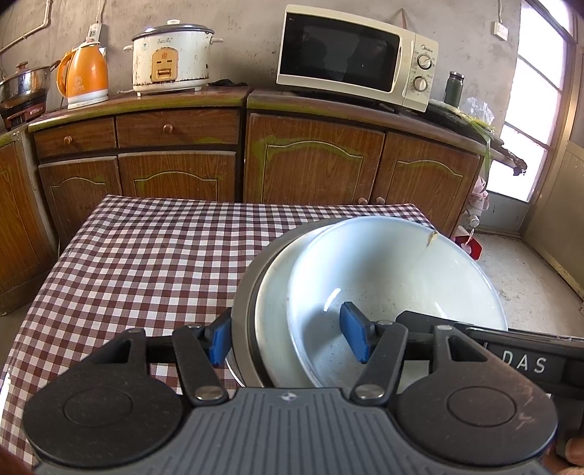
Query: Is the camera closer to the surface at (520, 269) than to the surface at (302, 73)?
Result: No
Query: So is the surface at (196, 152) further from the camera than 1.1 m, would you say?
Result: No
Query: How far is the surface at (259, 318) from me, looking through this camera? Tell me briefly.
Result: Estimated at 0.113 m.
